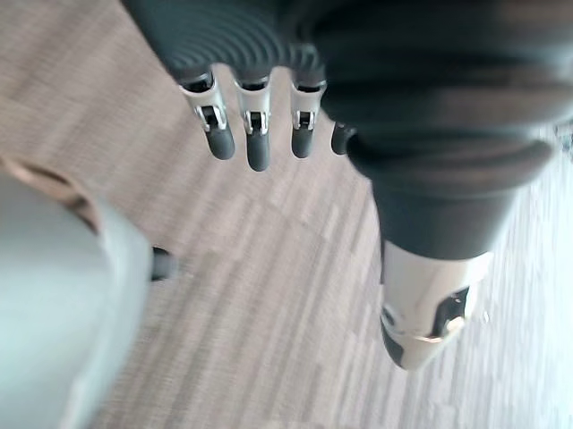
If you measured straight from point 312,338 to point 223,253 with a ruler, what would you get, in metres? 0.353
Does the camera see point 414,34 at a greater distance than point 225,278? nope
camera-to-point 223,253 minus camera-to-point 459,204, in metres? 0.561
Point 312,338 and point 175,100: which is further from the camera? point 312,338
